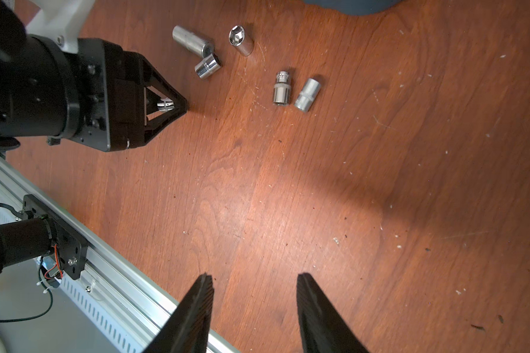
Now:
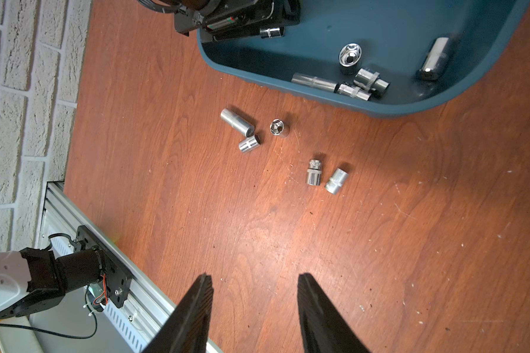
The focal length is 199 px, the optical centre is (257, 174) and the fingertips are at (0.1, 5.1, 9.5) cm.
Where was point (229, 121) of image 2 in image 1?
[183, 42]
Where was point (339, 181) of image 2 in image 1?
[310, 92]
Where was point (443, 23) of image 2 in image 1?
out of view
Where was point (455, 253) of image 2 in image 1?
[438, 162]
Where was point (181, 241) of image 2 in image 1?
[138, 196]
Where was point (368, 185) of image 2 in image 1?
[343, 98]
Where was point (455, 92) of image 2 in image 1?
out of view
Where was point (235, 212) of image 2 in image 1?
[195, 154]
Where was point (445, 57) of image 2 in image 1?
out of view
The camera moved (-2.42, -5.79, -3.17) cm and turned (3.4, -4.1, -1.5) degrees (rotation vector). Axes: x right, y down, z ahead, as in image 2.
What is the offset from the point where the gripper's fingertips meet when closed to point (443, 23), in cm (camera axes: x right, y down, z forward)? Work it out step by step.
In image 1: out of view, so can't triangulate
Estimated depth: about 16.9 cm
Right of the camera: about 15.9 cm
Down from the camera: about -12.0 cm
From the fingertips = (right, down, depth) - fingertips = (15.9, -12.0, 16.9) - (0.1, 5.1, 9.5) = (15.8, -17.1, 7.4) cm
Would the fingertips close on that exact spot? no
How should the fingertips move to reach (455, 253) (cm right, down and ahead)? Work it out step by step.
In image 1: (438, 162)
Lens distortion: small, but non-square pixels can throw off triangulation
Estimated depth: about 16.7 cm
Right of the camera: about 16.7 cm
Down from the camera: about 6.2 cm
From the fingertips = (right, down, depth) - fingertips = (16.7, 6.2, 16.7) - (0.1, 5.1, 9.5) = (16.6, 1.1, 7.2) cm
Would the fingertips close on that exact spot? no
